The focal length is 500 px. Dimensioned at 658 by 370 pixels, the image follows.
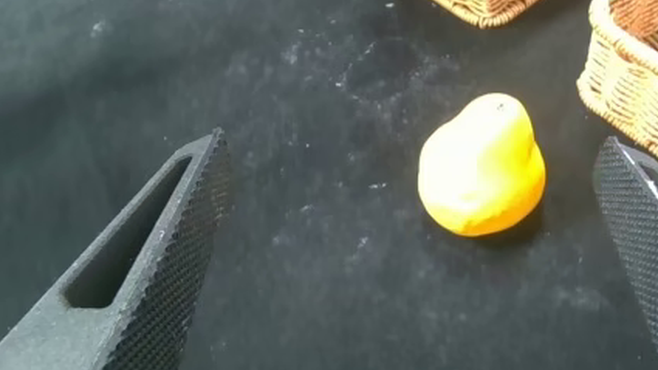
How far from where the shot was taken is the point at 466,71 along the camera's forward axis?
367 mm

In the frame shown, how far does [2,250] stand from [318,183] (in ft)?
0.840

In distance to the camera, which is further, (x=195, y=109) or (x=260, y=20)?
(x=260, y=20)

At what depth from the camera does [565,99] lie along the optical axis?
32.9 cm

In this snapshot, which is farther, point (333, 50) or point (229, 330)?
point (333, 50)

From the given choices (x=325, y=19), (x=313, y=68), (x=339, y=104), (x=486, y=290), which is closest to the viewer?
(x=486, y=290)

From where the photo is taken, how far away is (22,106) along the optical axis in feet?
1.650

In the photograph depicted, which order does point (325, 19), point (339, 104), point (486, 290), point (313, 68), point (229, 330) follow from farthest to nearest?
1. point (325, 19)
2. point (313, 68)
3. point (339, 104)
4. point (229, 330)
5. point (486, 290)

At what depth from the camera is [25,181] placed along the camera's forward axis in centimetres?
44.5

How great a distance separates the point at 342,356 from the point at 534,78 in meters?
0.229

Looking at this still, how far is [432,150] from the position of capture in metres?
0.284

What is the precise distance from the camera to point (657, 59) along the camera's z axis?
24.7 centimetres

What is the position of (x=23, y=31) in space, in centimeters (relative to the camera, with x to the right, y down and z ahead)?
(-33.2, -16.8, 57.6)

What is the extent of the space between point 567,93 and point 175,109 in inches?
12.27

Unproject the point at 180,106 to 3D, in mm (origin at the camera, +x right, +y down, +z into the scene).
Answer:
(-125, -67, 439)

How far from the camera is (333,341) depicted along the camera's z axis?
29.3cm

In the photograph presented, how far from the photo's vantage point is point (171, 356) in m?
0.094

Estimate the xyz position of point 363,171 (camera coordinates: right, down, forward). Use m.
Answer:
(0.024, -0.010, 0.348)

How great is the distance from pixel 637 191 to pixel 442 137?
0.180 m

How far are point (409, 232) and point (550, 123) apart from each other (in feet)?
0.396

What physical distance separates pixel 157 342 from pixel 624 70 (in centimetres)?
28.7

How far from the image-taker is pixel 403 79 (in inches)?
14.95

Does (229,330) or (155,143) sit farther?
(155,143)
